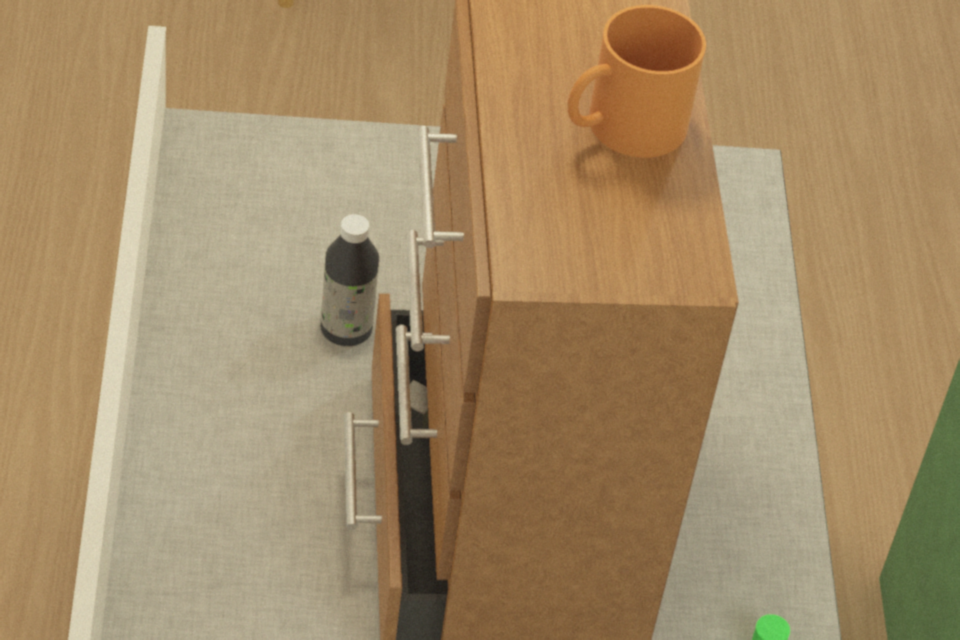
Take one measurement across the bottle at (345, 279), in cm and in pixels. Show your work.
Physical size: about 5.7 cm
Edges: (324, 278), (376, 282)
Size in the image = sqrt((376 - 324)^2 + (282 - 278)^2) = 52 px
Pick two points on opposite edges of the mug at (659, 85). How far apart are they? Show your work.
Physical size: about 9.1 cm
Edges: (598, 65), (694, 97)
Size in the image = sqrt((694 - 598)^2 + (97 - 65)^2) = 101 px
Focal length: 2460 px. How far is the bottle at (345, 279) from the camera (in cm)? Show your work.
Distance from the camera = focal length * physical size / size in the image = 2460 * 5.7 / 52 = 269.7 cm
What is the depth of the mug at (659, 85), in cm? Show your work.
Distance from the camera = focal length * physical size / size in the image = 2460 * 9.1 / 101 = 221.6 cm
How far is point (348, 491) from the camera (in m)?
2.51
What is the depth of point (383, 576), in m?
2.45
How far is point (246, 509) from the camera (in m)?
2.58
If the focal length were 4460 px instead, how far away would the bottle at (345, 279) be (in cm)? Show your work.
Distance from the camera = focal length * physical size / size in the image = 4460 * 5.7 / 52 = 488.9 cm
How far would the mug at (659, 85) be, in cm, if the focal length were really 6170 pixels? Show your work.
Distance from the camera = focal length * physical size / size in the image = 6170 * 9.1 / 101 = 555.9 cm
